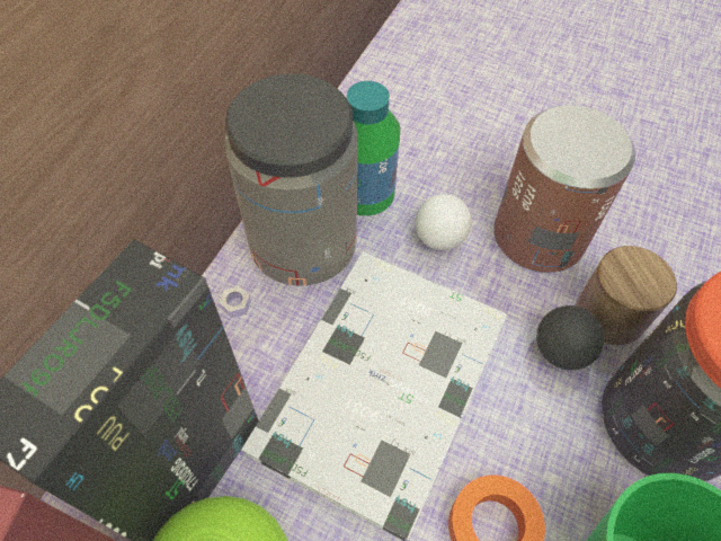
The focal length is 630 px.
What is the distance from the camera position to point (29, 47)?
2.207 ft

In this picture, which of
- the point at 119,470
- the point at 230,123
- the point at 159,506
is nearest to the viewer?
the point at 119,470

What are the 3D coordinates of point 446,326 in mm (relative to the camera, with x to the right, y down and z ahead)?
(62, 40, 454)

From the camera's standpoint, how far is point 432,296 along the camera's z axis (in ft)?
1.532

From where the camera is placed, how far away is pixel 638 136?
1.872 feet

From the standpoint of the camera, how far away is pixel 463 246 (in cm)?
50.5

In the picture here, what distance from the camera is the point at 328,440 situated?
410 mm

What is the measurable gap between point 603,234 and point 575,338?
0.133 metres

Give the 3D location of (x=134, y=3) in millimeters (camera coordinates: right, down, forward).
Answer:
(-282, -333, 792)

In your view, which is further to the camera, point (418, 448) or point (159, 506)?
point (418, 448)

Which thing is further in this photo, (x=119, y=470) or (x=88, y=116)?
(x=88, y=116)

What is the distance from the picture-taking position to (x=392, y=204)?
52.6cm

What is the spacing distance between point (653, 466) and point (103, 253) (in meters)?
0.786

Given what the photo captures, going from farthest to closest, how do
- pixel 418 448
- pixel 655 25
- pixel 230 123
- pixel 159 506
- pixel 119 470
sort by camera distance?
1. pixel 655 25
2. pixel 418 448
3. pixel 230 123
4. pixel 159 506
5. pixel 119 470

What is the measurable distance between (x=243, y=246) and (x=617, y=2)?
1.585ft

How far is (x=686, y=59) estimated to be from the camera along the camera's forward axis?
0.627 metres

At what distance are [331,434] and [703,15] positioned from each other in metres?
0.589

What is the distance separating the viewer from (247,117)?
384mm

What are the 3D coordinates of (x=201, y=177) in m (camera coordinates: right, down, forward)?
(-0.277, -0.162, 1.102)

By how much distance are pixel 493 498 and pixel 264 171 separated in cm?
24.6

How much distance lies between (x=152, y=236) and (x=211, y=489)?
706mm

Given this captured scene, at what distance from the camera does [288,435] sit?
16.17 inches
